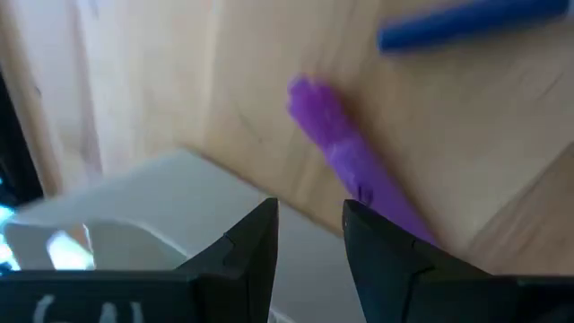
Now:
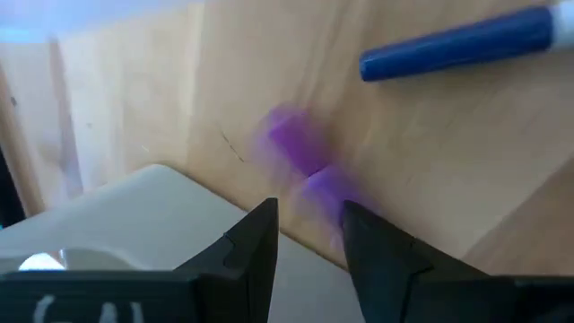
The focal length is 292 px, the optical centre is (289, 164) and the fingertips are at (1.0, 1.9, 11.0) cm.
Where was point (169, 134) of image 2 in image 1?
[188, 117]
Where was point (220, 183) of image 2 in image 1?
[237, 164]
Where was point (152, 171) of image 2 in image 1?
[170, 155]
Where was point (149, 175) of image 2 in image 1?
[167, 158]
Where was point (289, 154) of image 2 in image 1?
[308, 129]
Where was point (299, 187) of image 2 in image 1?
[317, 163]
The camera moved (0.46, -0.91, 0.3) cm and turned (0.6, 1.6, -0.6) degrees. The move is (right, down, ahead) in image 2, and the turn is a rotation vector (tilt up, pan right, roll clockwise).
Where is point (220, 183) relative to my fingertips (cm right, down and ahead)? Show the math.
Same point in image 1: (237, 164)
Lens distortion: small
Corrected for the turn = (237, 164) rotated by (-0.6, -1.6, 0.6) degrees = (229, 166)
Parallax in y = 166 - 183 = -17 px
Pixels from centre = 166 - 164 = 2 px
Depth = (focal length · move down - pixels from centre · move ahead) / parallax = (292 · (-0.91) - 2 · 0.3) / (-17) = (-265.72 - 0.6) / (-17) = -266.32 / (-17) = 15.7 cm
Right of the camera = (x - centre x) · depth / focal length = (220 - 289) · 15.7 / 292 = -3.7 cm
Down from the camera = (y - centre y) · depth / focal length = (183 - 164) · 15.7 / 292 = 1.0 cm
Offset = (right, down, depth) - fingertips = (-3.7, 1.0, 15.7) - (1.0, 1.9, 11.0) = (-4.7, -0.9, 4.7) cm
Would the fingertips close on that exact spot? no
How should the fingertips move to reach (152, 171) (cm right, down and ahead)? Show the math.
Same point in image 1: (170, 155)
Lens distortion: small, but the shift is too small to rely on once the turn is undone
Estimated depth ≈ 15.0 cm
Right of the camera = (x - centre x) · depth / focal length = (152 - 289) · 15.0 / 292 = -7.0 cm
Down from the camera = (y - centre y) · depth / focal length = (171 - 164) · 15.0 / 292 = 0.4 cm
Offset = (right, down, depth) - fingertips = (-7.0, 0.4, 15.0) - (1.0, 1.9, 11.0) = (-8.0, -1.5, 4.0) cm
Would the fingertips close on that exact spot? no
